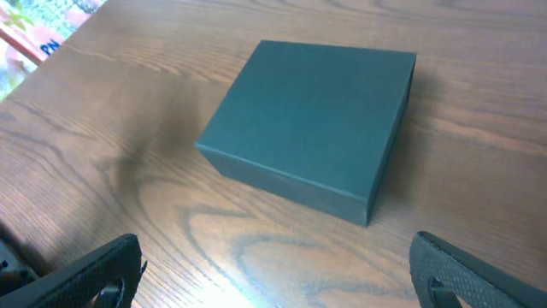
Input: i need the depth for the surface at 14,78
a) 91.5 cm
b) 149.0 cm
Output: a
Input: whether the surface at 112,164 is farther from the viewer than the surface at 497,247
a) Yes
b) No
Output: a
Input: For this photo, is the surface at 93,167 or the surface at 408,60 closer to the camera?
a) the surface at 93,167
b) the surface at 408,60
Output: b
